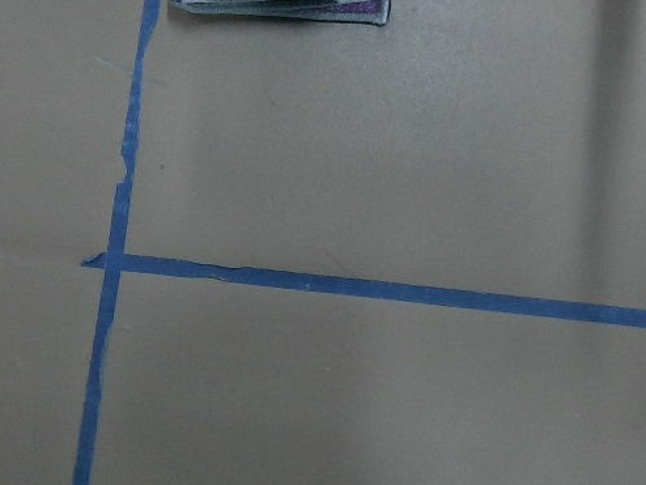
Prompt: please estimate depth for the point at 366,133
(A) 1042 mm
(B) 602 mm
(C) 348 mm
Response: (C) 348 mm

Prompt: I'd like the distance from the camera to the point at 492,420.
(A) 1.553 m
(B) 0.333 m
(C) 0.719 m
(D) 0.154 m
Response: (B) 0.333 m

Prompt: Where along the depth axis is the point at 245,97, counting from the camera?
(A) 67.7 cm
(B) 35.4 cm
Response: (B) 35.4 cm

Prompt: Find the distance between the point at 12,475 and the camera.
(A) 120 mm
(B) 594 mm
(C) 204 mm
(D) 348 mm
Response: (D) 348 mm

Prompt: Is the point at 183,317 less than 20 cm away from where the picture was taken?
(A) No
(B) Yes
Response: (A) No

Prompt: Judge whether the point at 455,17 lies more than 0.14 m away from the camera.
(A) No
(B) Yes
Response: (B) Yes

